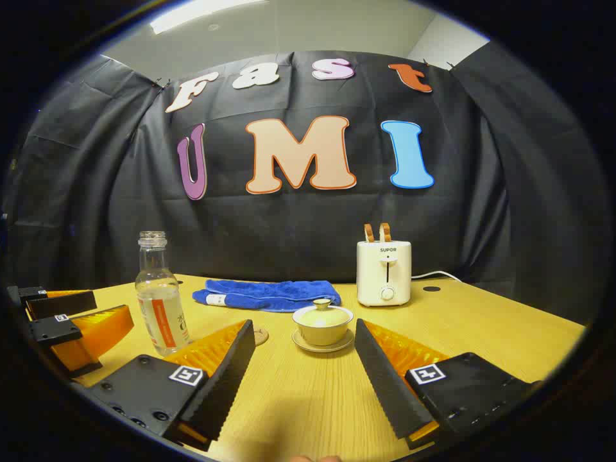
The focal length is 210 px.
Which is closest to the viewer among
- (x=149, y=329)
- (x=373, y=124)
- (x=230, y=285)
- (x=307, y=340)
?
(x=149, y=329)

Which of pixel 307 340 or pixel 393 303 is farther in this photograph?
pixel 393 303

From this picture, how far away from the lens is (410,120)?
622mm

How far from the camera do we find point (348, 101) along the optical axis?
648 millimetres

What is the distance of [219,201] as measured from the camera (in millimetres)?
702

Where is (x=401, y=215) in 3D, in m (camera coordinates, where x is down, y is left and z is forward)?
(-0.060, -0.318, 0.642)

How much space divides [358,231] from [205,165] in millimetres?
587

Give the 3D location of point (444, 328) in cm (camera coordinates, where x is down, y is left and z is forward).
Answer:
(20.0, -25.2, 27.3)

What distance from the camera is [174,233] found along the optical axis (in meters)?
0.74

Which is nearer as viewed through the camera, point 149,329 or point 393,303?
point 149,329

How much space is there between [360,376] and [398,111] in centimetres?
92.0

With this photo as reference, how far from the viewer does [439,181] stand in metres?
0.60

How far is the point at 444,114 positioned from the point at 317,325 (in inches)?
38.86

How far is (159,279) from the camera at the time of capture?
0.656ft

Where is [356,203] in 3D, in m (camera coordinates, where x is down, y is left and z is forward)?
(-0.104, -0.162, 0.662)

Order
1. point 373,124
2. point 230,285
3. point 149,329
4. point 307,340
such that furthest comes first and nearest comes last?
1. point 373,124
2. point 230,285
3. point 307,340
4. point 149,329

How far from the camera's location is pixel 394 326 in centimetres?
32.2

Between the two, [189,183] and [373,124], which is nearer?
[373,124]

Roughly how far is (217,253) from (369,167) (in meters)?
0.67

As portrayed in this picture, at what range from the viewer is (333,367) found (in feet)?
0.70

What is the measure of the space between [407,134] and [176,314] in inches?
34.41

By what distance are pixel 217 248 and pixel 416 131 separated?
930mm

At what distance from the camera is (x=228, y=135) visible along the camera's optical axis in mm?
682
